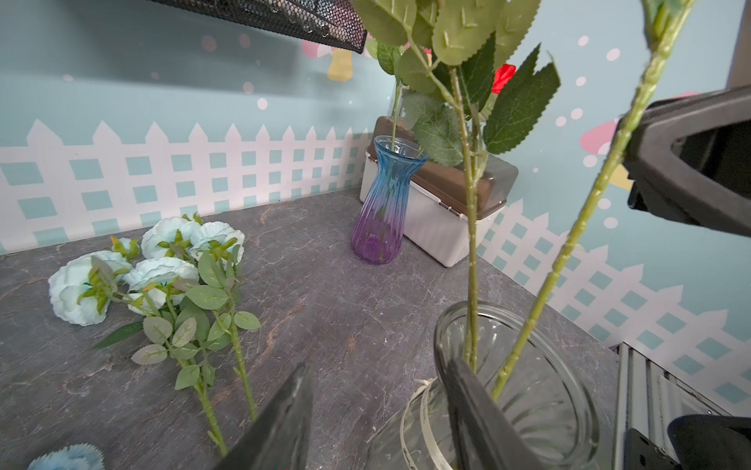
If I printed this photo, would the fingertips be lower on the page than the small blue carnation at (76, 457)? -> no
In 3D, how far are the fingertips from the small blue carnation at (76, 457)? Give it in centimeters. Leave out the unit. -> 31.9
